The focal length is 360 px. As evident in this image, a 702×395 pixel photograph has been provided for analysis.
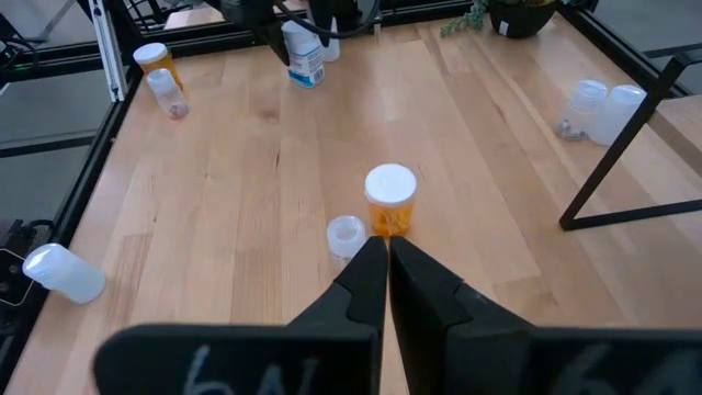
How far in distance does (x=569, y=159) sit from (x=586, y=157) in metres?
0.02

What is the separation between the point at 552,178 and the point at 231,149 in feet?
1.26

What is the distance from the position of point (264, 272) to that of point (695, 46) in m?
2.71

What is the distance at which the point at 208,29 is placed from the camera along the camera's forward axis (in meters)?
0.64

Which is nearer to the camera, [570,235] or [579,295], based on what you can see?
[579,295]

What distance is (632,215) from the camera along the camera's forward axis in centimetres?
34.4

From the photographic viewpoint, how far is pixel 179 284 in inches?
13.52

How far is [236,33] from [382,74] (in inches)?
11.08

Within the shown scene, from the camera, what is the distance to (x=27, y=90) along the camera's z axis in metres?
2.30

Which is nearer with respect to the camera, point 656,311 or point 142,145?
point 656,311

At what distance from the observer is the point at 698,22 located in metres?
2.10

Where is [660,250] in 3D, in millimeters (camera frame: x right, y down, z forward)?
(285, 51, 320)

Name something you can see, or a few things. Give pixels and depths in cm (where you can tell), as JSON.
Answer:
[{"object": "orange bottle", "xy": [389, 198], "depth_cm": 30.3}, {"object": "clear bottle", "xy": [346, 233]}]

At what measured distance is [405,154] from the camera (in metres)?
0.43

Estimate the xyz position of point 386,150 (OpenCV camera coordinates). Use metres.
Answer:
(0.045, -0.054, 0.432)

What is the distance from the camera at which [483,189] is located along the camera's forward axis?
1.256 ft

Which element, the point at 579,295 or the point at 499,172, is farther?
the point at 499,172

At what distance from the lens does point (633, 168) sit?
1.251 feet
